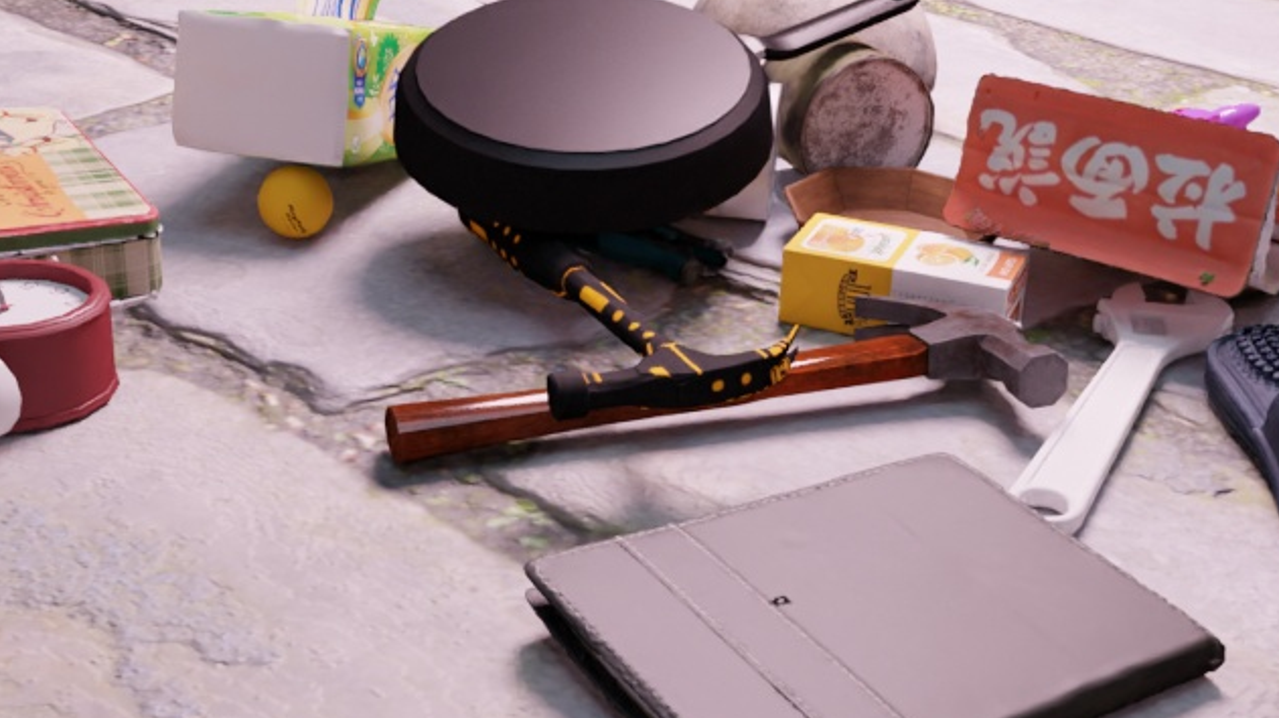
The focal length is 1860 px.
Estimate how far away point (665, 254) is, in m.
1.011
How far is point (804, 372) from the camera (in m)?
0.831
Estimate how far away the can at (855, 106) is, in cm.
113.7
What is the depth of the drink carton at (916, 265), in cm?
95.5
